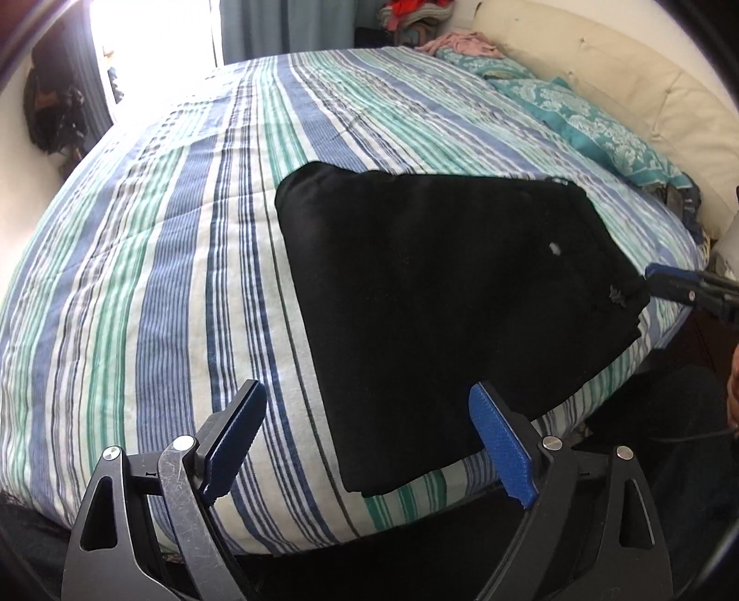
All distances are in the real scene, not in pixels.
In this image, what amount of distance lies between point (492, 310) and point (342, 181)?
6.05 inches

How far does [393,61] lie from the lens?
3.041 ft

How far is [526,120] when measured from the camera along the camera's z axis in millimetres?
583

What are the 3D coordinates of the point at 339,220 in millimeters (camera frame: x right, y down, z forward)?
(-18, -61, 195)

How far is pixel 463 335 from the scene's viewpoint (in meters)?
0.160

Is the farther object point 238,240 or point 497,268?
point 238,240

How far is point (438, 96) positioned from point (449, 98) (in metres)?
0.034

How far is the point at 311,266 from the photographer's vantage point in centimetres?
18.5

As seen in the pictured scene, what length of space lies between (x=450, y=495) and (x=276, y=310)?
0.174 meters

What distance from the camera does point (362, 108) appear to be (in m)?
0.491

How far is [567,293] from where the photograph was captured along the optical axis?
0.561 feet

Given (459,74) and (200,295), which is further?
(459,74)

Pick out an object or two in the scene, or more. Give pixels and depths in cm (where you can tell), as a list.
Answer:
- cream headboard [623,83]
- striped bed [161,277]: 21.1 cm
- black pants [443,296]: 17.0 cm

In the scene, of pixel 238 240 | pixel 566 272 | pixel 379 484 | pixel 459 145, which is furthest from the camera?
pixel 459 145

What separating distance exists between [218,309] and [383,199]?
0.495ft

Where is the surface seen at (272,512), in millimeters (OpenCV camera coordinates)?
(-53, 117, 125)

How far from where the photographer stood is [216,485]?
0.198ft

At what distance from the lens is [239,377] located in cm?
16.7
